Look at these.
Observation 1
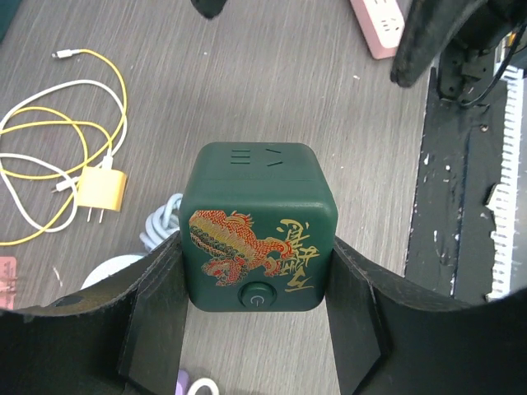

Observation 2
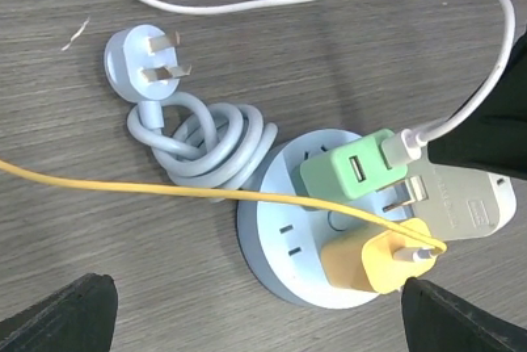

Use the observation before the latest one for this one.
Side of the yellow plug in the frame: left.
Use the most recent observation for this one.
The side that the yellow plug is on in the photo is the right.
